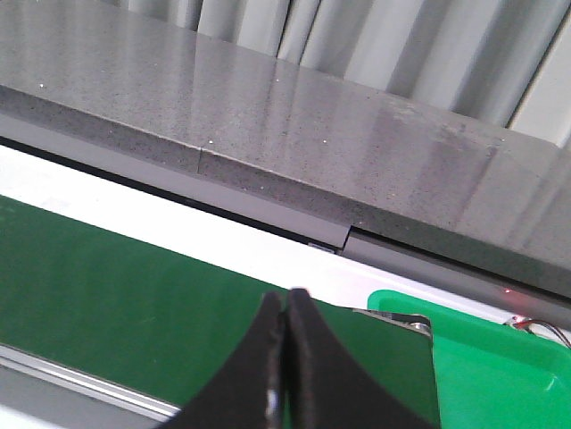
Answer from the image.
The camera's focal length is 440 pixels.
closest between the surface at x=135, y=374 and the surface at x=321, y=189: The surface at x=135, y=374.
closest between the surface at x=164, y=271 and the surface at x=323, y=248: The surface at x=164, y=271.
closest between the surface at x=181, y=353 and the surface at x=517, y=286: The surface at x=181, y=353.
depth of the surface at x=442, y=297: 58.1 cm.
